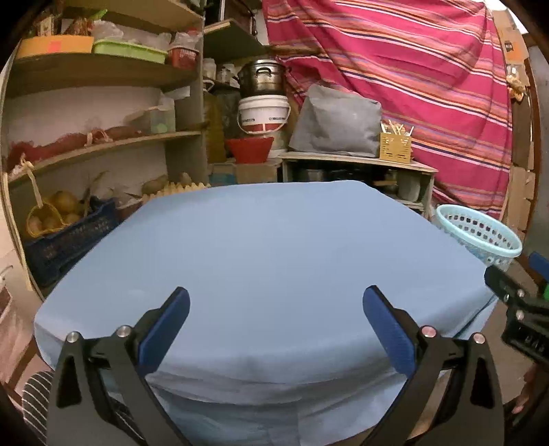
The photo places point x=331, y=388 at a depth of 156 millimetres.
Measured point to point, point x=218, y=56 and point x=301, y=324 are 1515 millimetres apart.
A straight line from point x=318, y=402 to point x=331, y=388 would be 35 millimetres long.
Of point x=318, y=402 and point x=295, y=80, the more remote from the camera is point x=295, y=80.
Of the pair point x=301, y=324 and point x=422, y=98, the one farther out is point x=422, y=98.
The distance between the lens and point x=339, y=272 is 251 millimetres.
From point x=422, y=98 to point x=339, y=272 it is 1331 millimetres.
